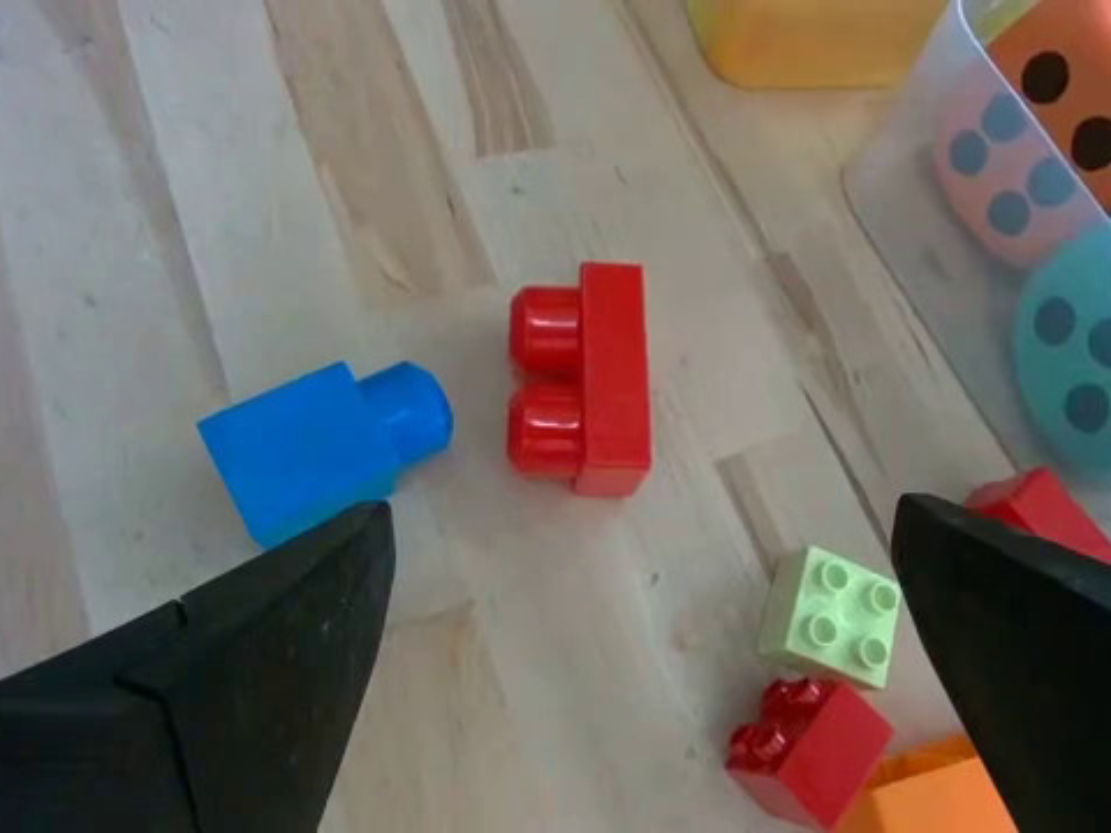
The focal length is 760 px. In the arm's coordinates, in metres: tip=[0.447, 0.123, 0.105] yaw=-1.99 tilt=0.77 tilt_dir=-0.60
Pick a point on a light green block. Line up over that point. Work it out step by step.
Light green block: at (829, 625)
Going straight down, the gripper lands at: (559, 631)
Gap right in the picture ≈ 0.073 m
Gap up in the picture ≈ 0.001 m
Picture right, in the arm's axes = (cos(yaw), sin(yaw)) = (cos(-1.99), sin(-1.99)) = (-0.407, -0.913)
Picture up, in the arm's axes = (-sin(yaw), cos(yaw)) = (0.913, -0.407)
Move = gap right × picture right + gap up × picture up = 0.073 × (-0.407, -0.913) + 0.001 × (0.913, -0.407) = (-0.029, -0.067) m
Target = tip + move = (0.447, 0.123) + (-0.029, -0.067) = (0.418, 0.056) m
Length of the move = √((-0.029)² + (-0.067)²) = 0.073 m
Lined up before the move (within 0.02 m)? 0.073 ≥ 0.02, so no
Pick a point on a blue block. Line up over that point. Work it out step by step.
Blue block: at (313, 443)
Going straight down, the gripper lands at: (559, 631)
Gap right in the picture ≈ -0.066 m
Gap up in the picture ≈ 0.038 m
Picture right, in the arm's axes = (cos(yaw), sin(yaw)) = (cos(-1.99), sin(-1.99)) = (-0.407, -0.913)
Picture up, in the arm's axes = (-sin(yaw), cos(yaw)) = (0.913, -0.407)
Move = gap right × picture right + gap up × picture up = -0.066 × (-0.407, -0.913) + 0.038 × (0.913, -0.407) = (0.062, 0.045) m
Target = tip + move = (0.447, 0.123) + (0.062, 0.045) = (0.509, 0.168) m
Length of the move = √(0.062² + 0.045²) = 0.077 m
Lined up before the move (within 0.02 m)? 0.077 ≥ 0.02, so no
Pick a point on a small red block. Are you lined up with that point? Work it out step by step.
Small red block: at (1028, 500)
Going straight down, the gripper lands at: (559, 631)
Gap right in the picture ≈ 0.141 m
Gap up in the picture ≈ 0.039 m
Picture right, in the arm's axes = (cos(yaw), sin(yaw)) = (cos(-1.99), sin(-1.99)) = (-0.407, -0.913)
Picture up, in the arm's axes = (-sin(yaw), cos(yaw)) = (0.913, -0.407)
Move = gap right × picture right + gap up × picture up = 0.141 × (-0.407, -0.913) + 0.039 × (0.913, -0.407) = (-0.022, -0.145) m
Target = tip + move = (0.447, 0.123) + (-0.022, -0.145) = (0.425, -0.022) m
Length of the move = √((-0.022)² + (-0.145)²) = 0.147 m
Lined up (within 0.02 m)? 0.147 ≥ 0.02, so no
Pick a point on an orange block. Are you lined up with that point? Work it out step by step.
Orange block: at (931, 790)
Going straight down, the gripper lands at: (559, 631)
Gap right in the picture ≈ 0.092 m
Gap up in the picture ≈ -0.040 m
Picture right, in the arm's axes = (cos(yaw), sin(yaw)) = (cos(-1.99), sin(-1.99)) = (-0.407, -0.913)
Picture up, in the arm's axes = (-sin(yaw), cos(yaw)) = (0.913, -0.407)
Move = gap right × picture right + gap up × picture up = 0.092 × (-0.407, -0.913) + (-0.040) × (0.913, -0.407) = (-0.074, -0.068) m
Target = tip + move = (0.447, 0.123) + (-0.074, -0.068) = (0.373, 0.055) m
Length of the move = √((-0.074)² + (-0.068)²) = 0.100 m
Lined up (within 0.02 m)? 0.100 ≥ 0.02, so no
